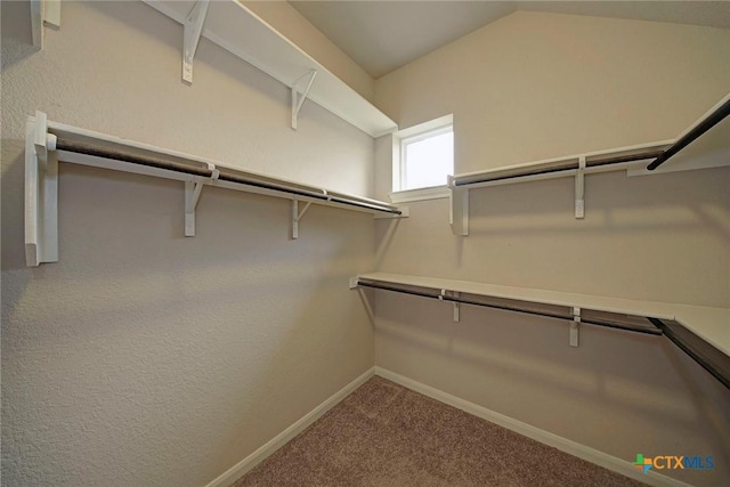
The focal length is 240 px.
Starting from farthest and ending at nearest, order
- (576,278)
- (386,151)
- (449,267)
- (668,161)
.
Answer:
(386,151)
(449,267)
(576,278)
(668,161)

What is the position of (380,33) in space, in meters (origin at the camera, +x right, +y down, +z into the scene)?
(0.11, -1.50, 1.74)

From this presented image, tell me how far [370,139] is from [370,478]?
2314 mm

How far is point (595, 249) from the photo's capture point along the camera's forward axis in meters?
1.29

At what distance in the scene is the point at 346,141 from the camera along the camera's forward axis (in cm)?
192

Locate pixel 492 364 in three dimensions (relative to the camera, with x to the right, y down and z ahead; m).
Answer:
(0.84, 0.80, 1.61)

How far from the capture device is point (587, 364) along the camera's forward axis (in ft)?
4.34

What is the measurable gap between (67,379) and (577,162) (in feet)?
7.24

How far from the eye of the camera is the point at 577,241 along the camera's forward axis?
134 cm

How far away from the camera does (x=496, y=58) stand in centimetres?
160

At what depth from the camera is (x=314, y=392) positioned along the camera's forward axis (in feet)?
5.34

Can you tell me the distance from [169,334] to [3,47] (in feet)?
3.40

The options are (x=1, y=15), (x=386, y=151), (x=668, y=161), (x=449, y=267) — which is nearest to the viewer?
(x=1, y=15)

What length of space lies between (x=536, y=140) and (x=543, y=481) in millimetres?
1830

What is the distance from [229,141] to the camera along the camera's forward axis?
1224 mm

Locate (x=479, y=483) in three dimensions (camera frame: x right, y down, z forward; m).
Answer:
(0.57, 1.20, 1.22)

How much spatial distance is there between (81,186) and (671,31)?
2532 mm

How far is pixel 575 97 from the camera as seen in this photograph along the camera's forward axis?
1.35m

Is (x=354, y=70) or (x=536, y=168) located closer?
(x=536, y=168)

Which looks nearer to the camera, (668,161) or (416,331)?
(668,161)

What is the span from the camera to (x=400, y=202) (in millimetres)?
2008

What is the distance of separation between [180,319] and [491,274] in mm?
1722
